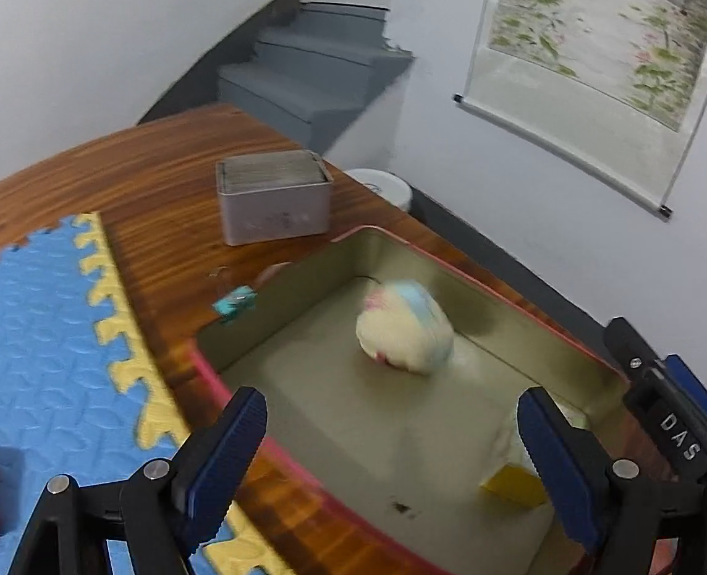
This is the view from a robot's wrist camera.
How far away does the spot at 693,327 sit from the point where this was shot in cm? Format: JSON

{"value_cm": 79.2}

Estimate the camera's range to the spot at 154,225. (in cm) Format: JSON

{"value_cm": 38.0}

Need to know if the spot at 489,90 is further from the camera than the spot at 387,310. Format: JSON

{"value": true}

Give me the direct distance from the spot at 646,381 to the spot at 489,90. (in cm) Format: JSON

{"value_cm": 122.3}

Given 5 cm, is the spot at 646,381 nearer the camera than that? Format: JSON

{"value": false}

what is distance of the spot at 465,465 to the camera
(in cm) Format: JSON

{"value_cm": 22.2}

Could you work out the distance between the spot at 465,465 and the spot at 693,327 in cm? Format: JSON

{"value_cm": 109.0}

